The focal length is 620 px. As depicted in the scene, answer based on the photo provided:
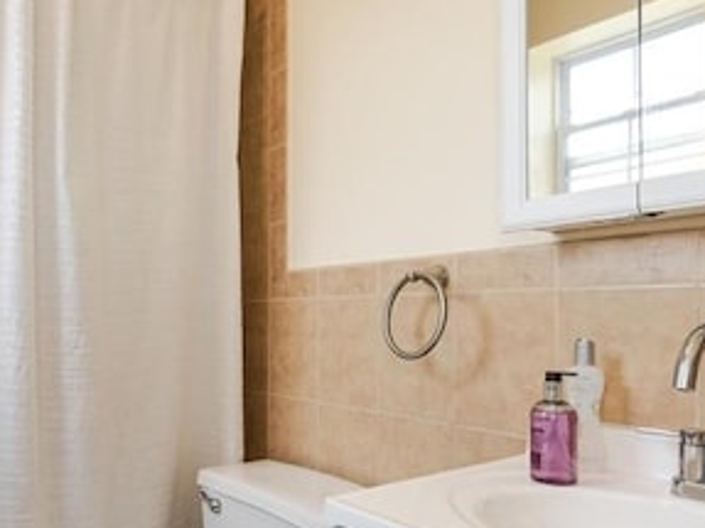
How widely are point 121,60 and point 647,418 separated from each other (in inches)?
50.5

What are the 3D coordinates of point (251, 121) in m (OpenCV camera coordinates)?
(-0.29, -0.39, 1.75)

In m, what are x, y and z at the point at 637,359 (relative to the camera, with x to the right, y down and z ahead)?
(0.40, 0.14, 0.95)

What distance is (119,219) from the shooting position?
1385 millimetres

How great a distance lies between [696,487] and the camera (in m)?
0.82

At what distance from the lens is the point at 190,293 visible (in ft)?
4.94

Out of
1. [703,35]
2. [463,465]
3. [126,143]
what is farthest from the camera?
[126,143]

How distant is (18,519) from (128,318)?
483mm

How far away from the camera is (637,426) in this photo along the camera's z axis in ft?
3.11

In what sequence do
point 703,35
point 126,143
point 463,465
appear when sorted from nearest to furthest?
point 703,35
point 463,465
point 126,143

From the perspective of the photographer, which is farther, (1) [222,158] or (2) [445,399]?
(1) [222,158]

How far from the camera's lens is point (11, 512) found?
1117 mm

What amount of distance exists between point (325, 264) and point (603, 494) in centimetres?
78

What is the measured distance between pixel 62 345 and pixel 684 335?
1119 mm

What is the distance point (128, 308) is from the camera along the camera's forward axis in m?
1.37

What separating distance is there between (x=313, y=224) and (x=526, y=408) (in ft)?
2.21

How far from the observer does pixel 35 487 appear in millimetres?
1153

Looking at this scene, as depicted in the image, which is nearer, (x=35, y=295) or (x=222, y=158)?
(x=35, y=295)

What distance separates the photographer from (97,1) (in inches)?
55.1

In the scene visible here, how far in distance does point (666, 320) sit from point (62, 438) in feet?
3.69

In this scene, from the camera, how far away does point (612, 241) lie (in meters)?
0.99

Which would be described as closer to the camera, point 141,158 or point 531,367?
point 531,367

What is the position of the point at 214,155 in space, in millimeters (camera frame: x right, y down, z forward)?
(-364, -272, 1590)
